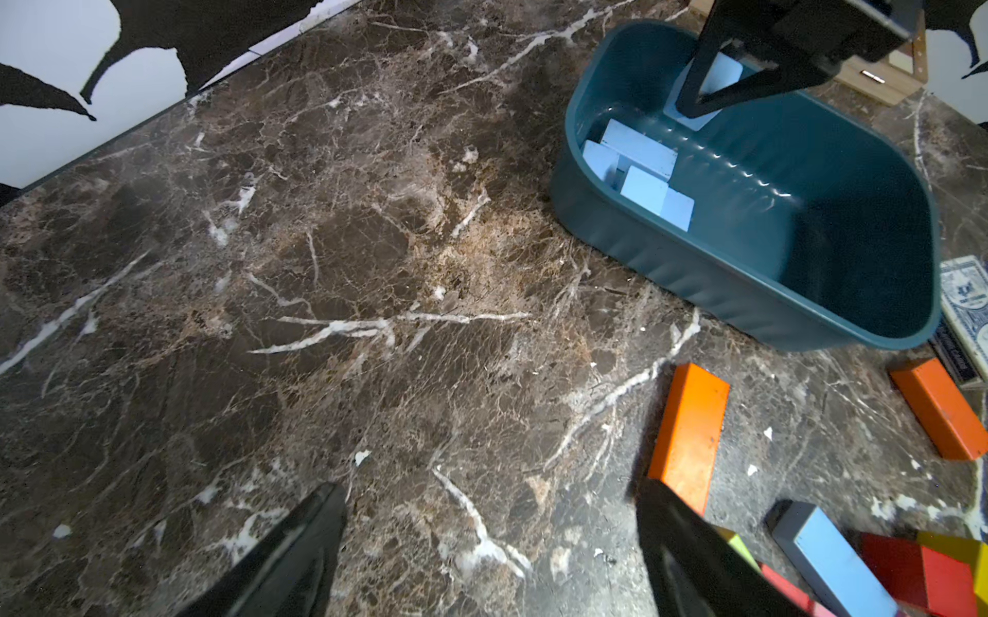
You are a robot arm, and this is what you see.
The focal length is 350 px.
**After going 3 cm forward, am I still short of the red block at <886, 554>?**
yes

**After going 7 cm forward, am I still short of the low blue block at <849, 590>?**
no

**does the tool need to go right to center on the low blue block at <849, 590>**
yes

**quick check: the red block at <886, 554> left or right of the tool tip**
right

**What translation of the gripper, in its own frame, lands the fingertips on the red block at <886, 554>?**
23.9 cm to the right, 13.2 cm down, 5.7 cm forward

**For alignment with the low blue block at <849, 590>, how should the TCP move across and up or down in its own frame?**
20.5 cm to the right, 13.7 cm down

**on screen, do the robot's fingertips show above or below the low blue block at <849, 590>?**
above

